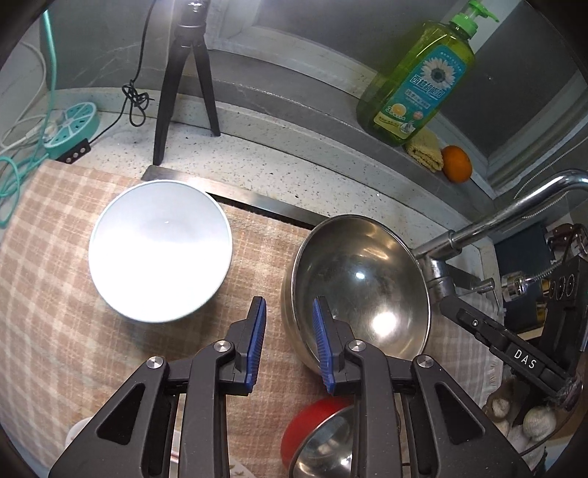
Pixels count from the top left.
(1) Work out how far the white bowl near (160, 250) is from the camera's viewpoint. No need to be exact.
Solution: 6in.
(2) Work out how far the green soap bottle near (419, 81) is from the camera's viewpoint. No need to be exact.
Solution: 7in.
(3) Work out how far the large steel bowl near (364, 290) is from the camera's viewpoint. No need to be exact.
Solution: 7in.
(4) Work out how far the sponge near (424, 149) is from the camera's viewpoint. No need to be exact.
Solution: 11in.
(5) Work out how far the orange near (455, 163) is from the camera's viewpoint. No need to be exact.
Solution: 12in.
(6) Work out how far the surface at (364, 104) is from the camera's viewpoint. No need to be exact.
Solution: 11in.
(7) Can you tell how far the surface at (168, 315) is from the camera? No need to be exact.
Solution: 5in.
